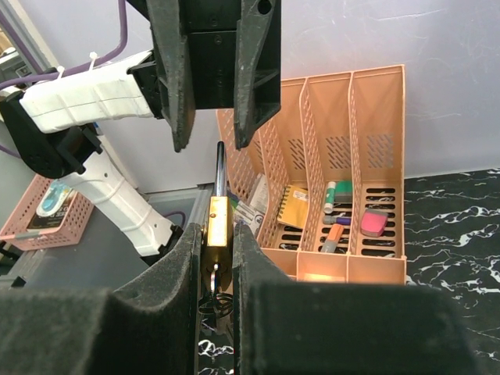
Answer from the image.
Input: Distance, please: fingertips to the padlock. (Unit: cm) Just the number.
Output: 1.9
